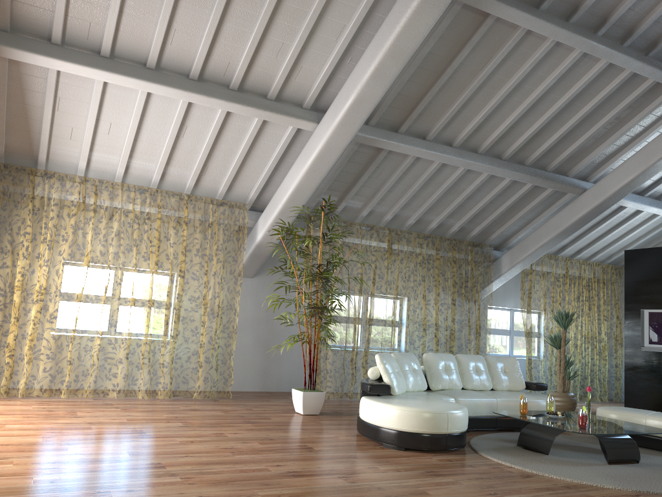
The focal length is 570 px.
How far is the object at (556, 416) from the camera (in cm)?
546.3
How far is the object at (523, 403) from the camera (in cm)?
551.1
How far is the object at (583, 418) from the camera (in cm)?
490.6
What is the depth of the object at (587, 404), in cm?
537.3
